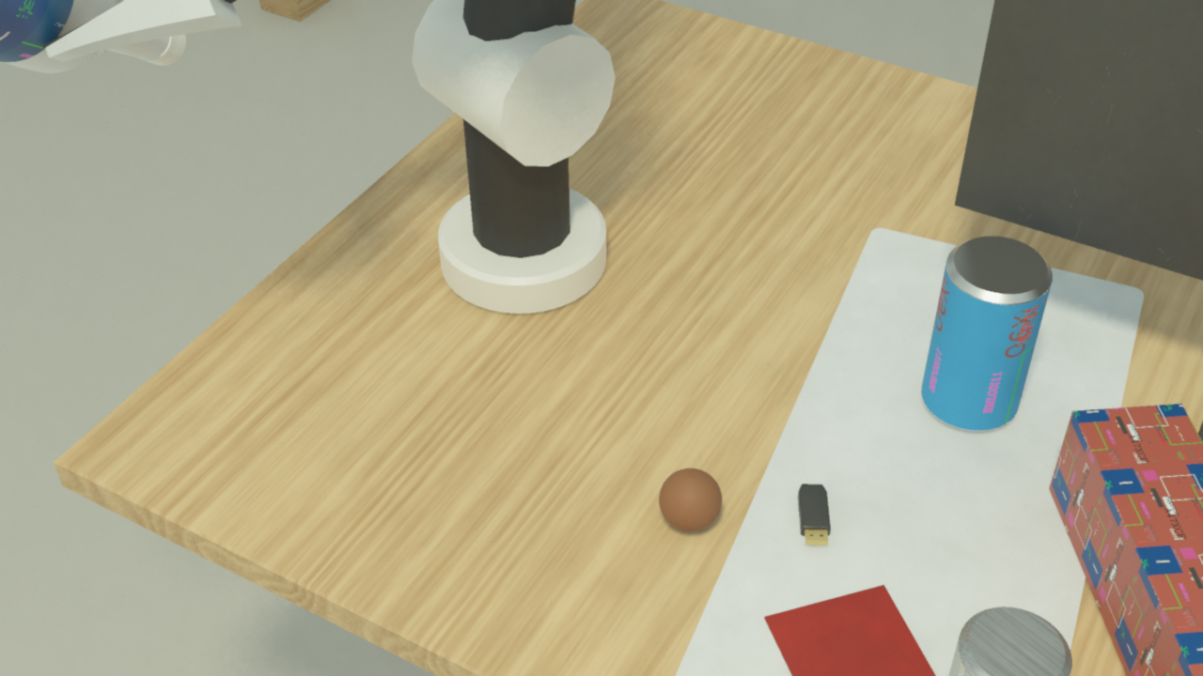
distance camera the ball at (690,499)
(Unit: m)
0.887 m
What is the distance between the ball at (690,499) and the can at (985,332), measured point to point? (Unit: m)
0.214 m
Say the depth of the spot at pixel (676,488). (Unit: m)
0.892 m
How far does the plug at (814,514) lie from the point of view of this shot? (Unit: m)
0.907 m
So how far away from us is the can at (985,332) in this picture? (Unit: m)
0.908 m
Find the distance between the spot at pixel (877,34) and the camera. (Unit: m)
2.861 m
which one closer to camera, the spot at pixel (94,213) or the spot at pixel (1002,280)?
the spot at pixel (1002,280)
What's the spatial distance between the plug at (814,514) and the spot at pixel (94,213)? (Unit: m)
1.868 m
